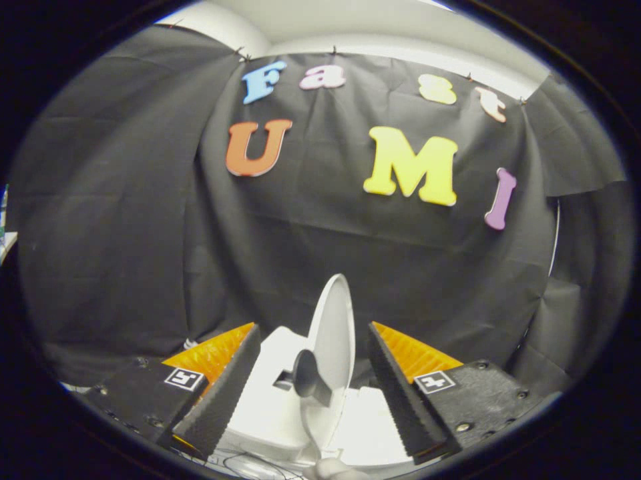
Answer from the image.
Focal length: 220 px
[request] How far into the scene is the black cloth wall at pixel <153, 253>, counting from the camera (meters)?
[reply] The depth is 0.805 meters.
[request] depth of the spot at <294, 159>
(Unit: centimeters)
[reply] Roughly 91.8 centimeters.
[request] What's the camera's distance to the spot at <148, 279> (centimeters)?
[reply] Roughly 79.1 centimeters.
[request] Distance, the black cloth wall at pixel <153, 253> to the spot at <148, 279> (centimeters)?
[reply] Roughly 15.4 centimeters in a straight line.
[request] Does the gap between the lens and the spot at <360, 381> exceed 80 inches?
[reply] No.
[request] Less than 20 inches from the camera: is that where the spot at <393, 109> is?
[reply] No.
